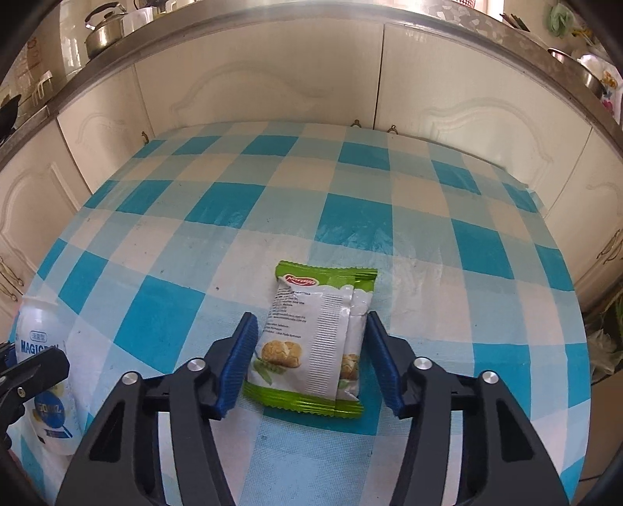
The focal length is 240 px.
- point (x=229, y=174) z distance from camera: 220 mm
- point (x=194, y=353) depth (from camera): 114 mm
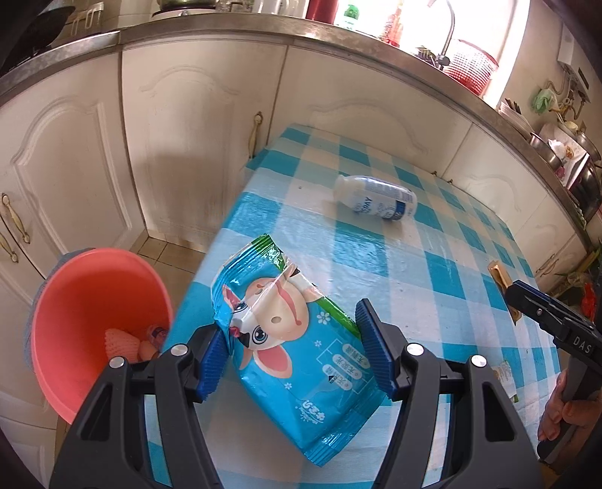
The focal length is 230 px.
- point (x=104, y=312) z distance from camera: 266 mm
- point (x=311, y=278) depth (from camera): 177 mm
